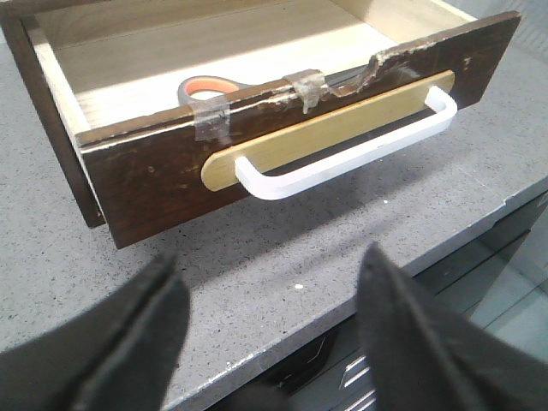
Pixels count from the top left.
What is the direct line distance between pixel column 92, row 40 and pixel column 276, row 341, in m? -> about 0.311 meters
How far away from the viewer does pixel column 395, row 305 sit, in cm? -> about 9.9 centimeters
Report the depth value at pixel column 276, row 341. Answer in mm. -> about 326 millimeters
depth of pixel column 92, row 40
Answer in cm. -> about 38.9 centimeters
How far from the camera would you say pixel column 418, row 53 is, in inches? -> about 10.6 inches
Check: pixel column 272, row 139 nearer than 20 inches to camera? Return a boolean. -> true
